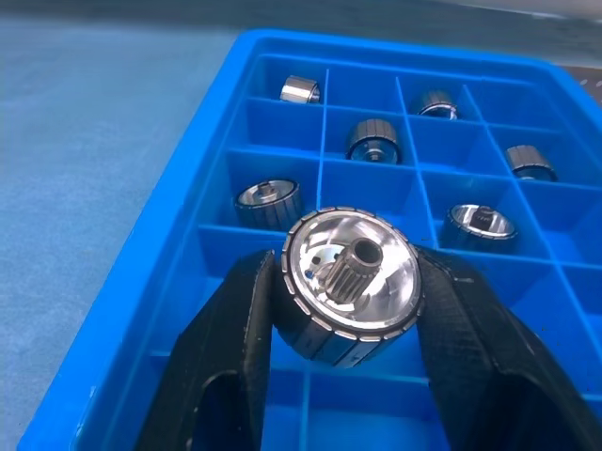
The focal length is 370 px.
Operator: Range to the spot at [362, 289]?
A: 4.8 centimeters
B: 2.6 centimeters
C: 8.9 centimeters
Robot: C
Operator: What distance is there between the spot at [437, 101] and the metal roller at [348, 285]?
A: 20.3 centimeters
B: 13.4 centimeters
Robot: A
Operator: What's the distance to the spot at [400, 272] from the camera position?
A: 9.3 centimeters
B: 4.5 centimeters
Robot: A
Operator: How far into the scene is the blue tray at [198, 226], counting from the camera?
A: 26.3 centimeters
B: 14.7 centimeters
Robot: B
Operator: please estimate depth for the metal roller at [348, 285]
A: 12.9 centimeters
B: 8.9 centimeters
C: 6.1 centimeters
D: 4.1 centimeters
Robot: B
